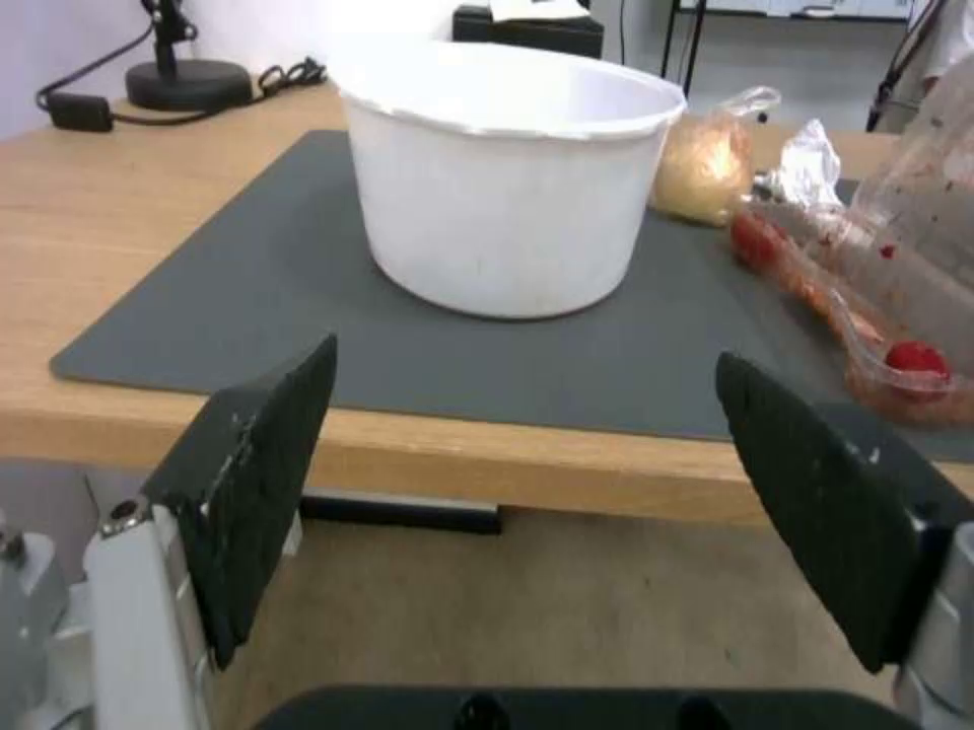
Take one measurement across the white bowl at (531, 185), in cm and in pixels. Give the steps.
Actual size: about 18.3 cm
Edges: (352, 160), (646, 201)
Size in pixels = sqrt((646 - 352)^2 + (201 - 160)^2) = 297 px
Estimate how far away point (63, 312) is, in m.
0.296
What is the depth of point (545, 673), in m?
1.020
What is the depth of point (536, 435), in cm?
24.3
